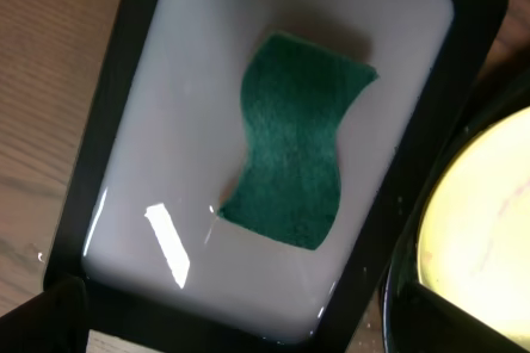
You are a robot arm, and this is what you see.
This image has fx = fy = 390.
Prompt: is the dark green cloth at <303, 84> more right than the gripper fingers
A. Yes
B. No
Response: A

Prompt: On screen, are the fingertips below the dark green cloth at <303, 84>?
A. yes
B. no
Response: A

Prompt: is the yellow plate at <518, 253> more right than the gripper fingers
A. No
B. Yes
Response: B

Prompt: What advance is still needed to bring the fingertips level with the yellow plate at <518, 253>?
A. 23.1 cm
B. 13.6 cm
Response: B

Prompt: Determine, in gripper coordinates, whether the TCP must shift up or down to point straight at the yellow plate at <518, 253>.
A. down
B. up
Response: A

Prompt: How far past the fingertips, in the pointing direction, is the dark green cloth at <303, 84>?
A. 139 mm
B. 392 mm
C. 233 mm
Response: A

